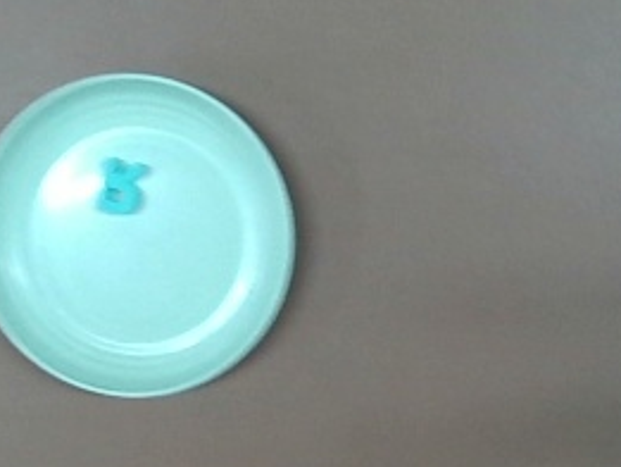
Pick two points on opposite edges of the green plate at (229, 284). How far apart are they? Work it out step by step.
True size ≈ 19.9 cm
Edges: (132, 75), (132, 396)
Size in pixels = 396 − 75 = 321 px
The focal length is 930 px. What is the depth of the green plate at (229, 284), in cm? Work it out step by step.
Depth = focal length × true size ÷ size in pixels = 930 × 19.9 ÷ 321 = 57.7 cm
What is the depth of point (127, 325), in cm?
59.9
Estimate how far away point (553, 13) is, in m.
0.576
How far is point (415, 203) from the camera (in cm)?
59.5
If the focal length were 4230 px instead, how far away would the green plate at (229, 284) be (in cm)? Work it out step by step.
Depth = focal length × true size ÷ size in pixels = 4230 × 19.9 ÷ 321 = 262.2 cm
